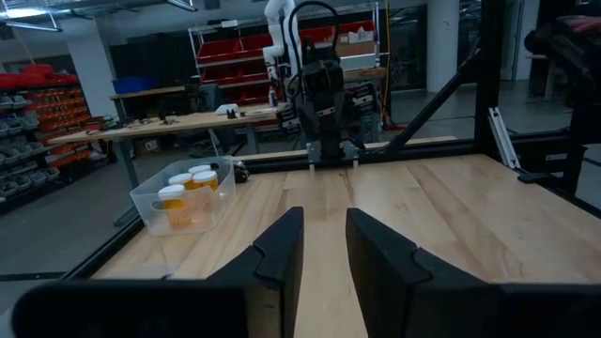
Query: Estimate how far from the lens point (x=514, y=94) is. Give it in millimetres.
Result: It's 4965 millimetres away.
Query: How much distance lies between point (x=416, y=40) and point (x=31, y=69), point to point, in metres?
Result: 5.598 metres
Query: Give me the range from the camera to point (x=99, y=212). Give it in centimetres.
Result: Looks like 302.4 centimetres.
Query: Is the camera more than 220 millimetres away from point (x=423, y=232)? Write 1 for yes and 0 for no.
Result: 1
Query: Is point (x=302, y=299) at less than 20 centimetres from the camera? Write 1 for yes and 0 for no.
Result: 0
